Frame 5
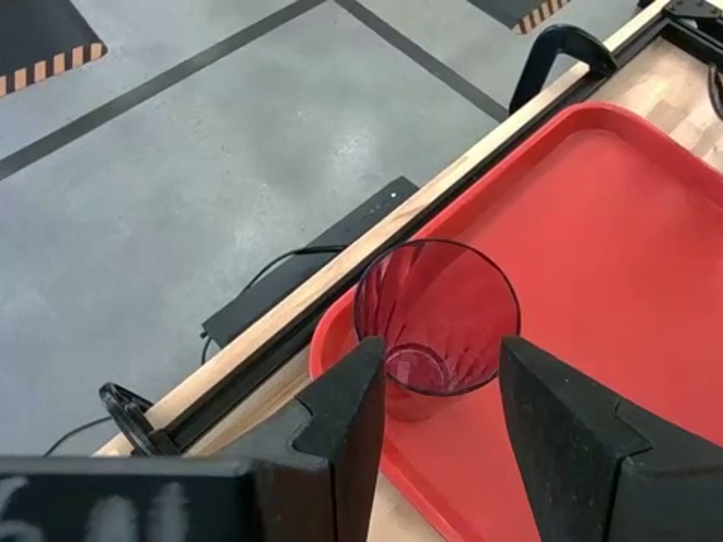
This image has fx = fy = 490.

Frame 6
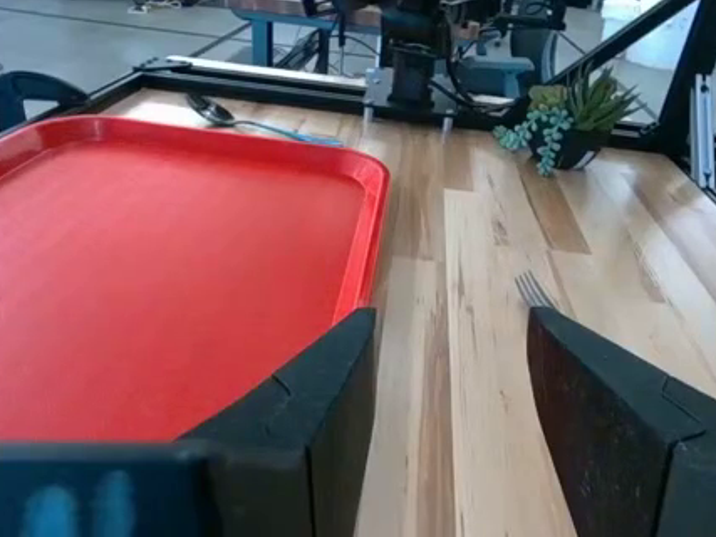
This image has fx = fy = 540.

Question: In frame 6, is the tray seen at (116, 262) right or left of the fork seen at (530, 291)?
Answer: left

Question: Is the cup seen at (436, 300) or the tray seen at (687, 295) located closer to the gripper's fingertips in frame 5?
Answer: cup

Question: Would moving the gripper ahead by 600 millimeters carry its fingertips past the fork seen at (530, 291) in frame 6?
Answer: yes

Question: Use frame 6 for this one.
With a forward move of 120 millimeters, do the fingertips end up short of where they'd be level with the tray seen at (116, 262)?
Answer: yes

